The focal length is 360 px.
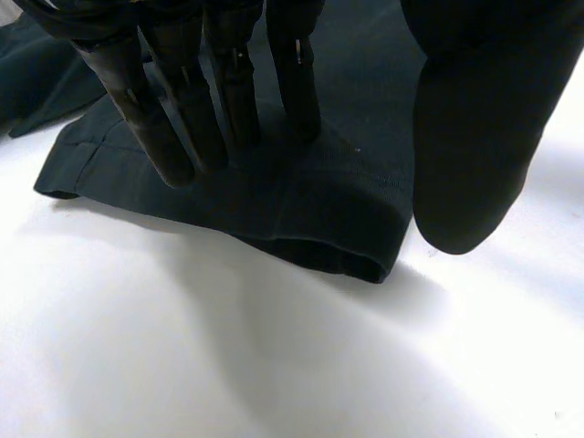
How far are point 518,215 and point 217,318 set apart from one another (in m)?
0.161

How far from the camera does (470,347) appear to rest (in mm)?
153

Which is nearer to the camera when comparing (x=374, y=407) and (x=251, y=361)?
(x=374, y=407)

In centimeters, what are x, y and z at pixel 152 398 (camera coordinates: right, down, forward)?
(-6.7, 8.5, 17.0)

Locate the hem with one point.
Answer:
(338, 210)

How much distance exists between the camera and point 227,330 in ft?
0.589

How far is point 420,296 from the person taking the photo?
167 millimetres

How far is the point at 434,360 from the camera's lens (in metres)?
0.153

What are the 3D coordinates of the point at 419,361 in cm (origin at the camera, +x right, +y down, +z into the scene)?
(5.5, 6.0, 15.4)

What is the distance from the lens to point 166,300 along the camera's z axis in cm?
19.6

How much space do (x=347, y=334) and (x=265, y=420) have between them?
52mm

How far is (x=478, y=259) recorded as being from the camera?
0.172 meters

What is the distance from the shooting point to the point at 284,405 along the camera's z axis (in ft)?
0.513

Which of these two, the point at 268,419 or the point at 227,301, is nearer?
the point at 268,419

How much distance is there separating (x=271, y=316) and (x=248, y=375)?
0.029 m

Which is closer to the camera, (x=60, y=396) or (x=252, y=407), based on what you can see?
(x=252, y=407)

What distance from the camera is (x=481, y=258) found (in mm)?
172

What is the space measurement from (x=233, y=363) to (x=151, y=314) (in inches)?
2.20
